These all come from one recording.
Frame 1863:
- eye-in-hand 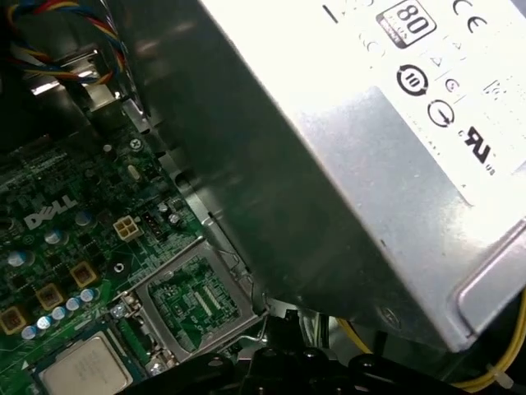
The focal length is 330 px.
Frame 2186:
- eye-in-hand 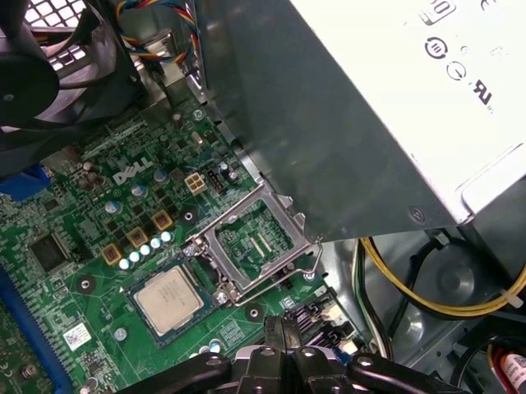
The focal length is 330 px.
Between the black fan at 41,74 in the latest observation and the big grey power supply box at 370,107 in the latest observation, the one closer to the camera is the big grey power supply box.
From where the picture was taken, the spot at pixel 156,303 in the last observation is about 199 millimetres away.
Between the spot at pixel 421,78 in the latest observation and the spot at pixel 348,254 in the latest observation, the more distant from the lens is the spot at pixel 348,254 in the latest observation.
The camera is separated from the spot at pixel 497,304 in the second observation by 159 millimetres.
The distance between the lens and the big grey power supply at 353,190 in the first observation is 55 millimetres.
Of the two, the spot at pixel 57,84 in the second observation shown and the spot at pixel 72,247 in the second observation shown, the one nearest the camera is the spot at pixel 57,84 in the second observation shown.
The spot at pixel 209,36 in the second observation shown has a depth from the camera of 158 millimetres.
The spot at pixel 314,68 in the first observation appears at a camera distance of 59 millimetres.
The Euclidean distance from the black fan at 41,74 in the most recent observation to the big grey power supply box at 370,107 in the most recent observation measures 118 millimetres.
